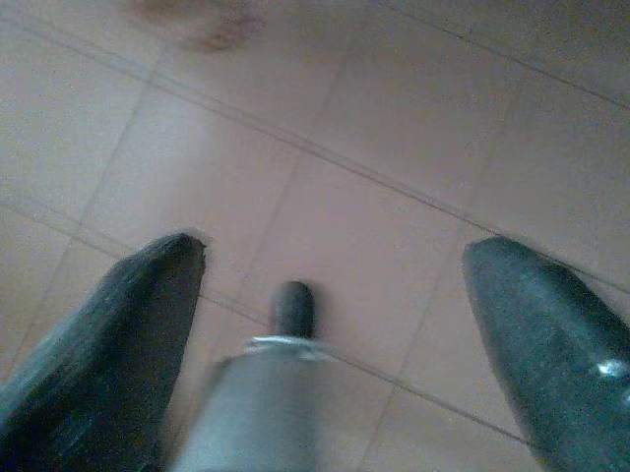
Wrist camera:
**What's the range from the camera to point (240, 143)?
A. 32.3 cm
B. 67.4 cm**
B. 67.4 cm

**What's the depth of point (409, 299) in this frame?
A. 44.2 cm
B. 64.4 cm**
B. 64.4 cm

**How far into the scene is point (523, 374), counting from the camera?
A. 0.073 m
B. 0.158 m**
A. 0.073 m

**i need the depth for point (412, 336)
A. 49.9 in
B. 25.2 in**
B. 25.2 in

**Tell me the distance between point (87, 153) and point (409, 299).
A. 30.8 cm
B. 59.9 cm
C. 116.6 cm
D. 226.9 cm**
B. 59.9 cm

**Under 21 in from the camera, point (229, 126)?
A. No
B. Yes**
A. No

